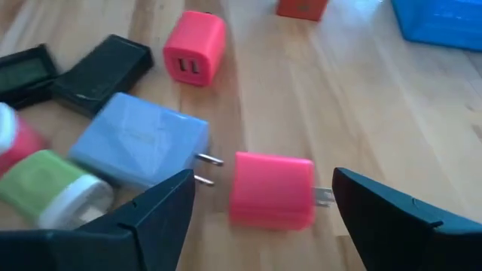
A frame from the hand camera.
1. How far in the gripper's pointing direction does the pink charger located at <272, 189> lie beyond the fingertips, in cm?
0.6 cm
